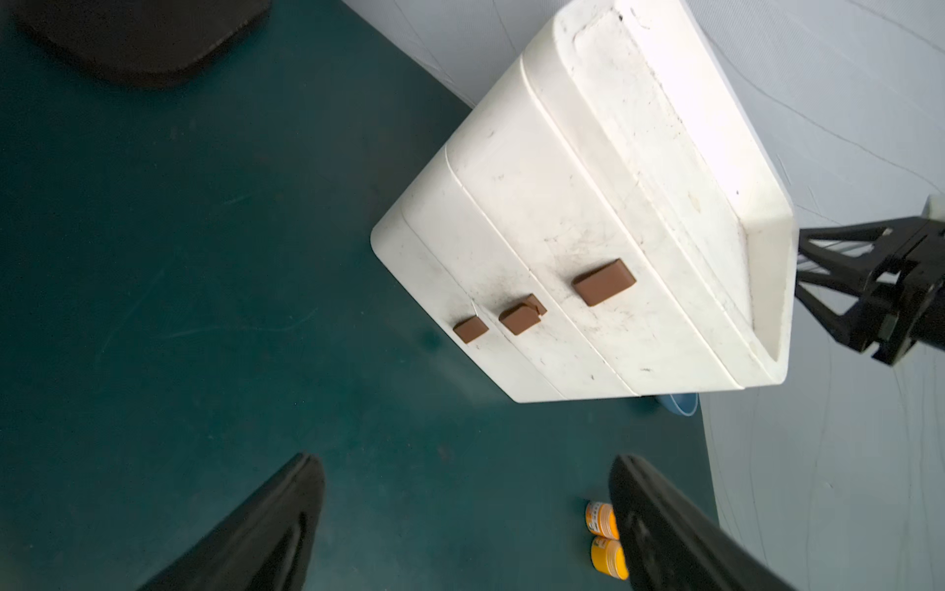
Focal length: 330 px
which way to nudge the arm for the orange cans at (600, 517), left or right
right

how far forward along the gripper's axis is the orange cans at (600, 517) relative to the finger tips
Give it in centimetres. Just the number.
17.6

